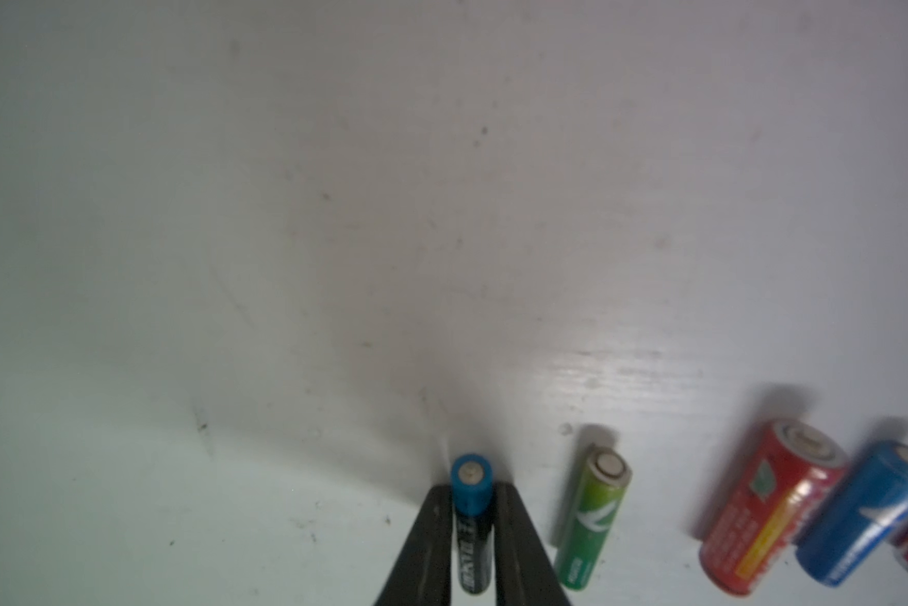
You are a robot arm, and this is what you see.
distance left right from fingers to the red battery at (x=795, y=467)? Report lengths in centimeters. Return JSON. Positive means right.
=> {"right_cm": 6.8}
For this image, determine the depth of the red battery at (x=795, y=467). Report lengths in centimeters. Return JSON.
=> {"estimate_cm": 7.4}
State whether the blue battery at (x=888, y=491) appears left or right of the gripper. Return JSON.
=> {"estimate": "right"}
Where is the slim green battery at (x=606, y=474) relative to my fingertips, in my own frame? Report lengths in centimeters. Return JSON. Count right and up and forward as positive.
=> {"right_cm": 3.0, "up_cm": 2.0, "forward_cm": -0.7}
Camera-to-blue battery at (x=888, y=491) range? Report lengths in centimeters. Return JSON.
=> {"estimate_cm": 8.2}
